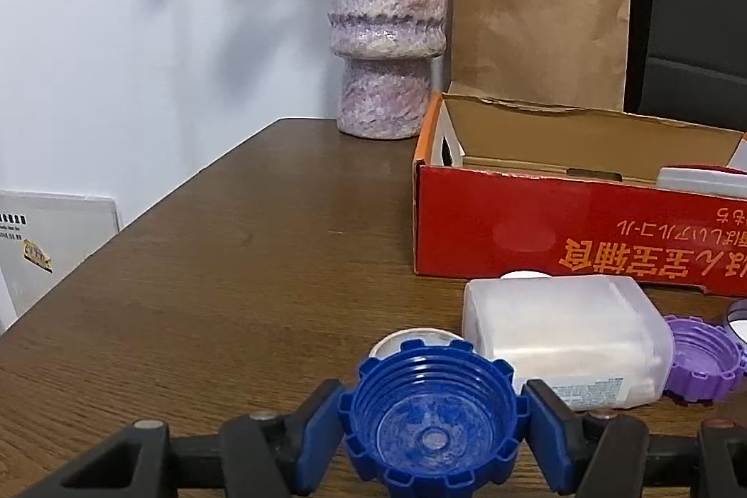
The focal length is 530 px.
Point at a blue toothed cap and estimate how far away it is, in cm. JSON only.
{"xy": [436, 420], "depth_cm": 14.5}
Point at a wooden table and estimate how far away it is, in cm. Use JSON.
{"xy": [191, 300], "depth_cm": 28.2}
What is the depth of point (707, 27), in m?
0.47
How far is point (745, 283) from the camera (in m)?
0.31
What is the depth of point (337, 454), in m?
0.19
